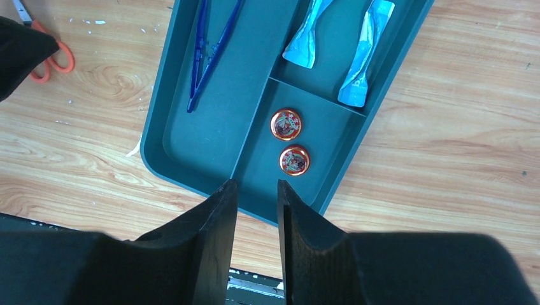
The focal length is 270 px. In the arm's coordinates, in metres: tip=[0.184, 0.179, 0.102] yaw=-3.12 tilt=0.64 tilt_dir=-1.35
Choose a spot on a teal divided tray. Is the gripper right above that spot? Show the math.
Teal divided tray: pixel (211, 145)
Where the gripper would land: (276, 150)
Gap right in the image ≈ -0.057 m
Gap up in the image ≈ 0.002 m
Image right, in the arm's axes = (cos(yaw), sin(yaw)) = (cos(-3.12), sin(-3.12)) = (-1.000, -0.022)
Image up, in the arm's axes = (-sin(yaw), cos(yaw)) = (0.022, -1.000)
Move = gap right * image right + gap up * image up = -0.057 * (-1.000, -0.022) + 0.002 * (0.022, -1.000) = (0.057, -0.001) m
Goal = tip + move = (0.184, 0.179) + (0.057, -0.001) = (0.241, 0.178) m
Length of the move = sqrt(0.057^2 + (-0.001)^2) = 0.057 m
Lined up (within 0.02 m)? 0.057 >= 0.02, so no
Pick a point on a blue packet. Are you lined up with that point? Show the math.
Blue packet: pixel (353, 91)
Where the gripper would land: (276, 150)
Gap right in the image ≈ 0.059 m
Gap up in the image ≈ 0.050 m
Image right, in the arm's axes = (cos(yaw), sin(yaw)) = (cos(-3.12), sin(-3.12)) = (-1.000, -0.022)
Image up, in the arm's axes = (-sin(yaw), cos(yaw)) = (0.022, -1.000)
Move = gap right * image right + gap up * image up = 0.059 * (-1.000, -0.022) + 0.050 * (0.022, -1.000) = (-0.058, -0.051) m
Goal = tip + move = (0.184, 0.179) + (-0.058, -0.051) = (0.126, 0.128) m
Length of the move = sqrt((-0.058)^2 + (-0.051)^2) = 0.077 m
Lined up (within 0.02 m)? 0.077 >= 0.02, so no
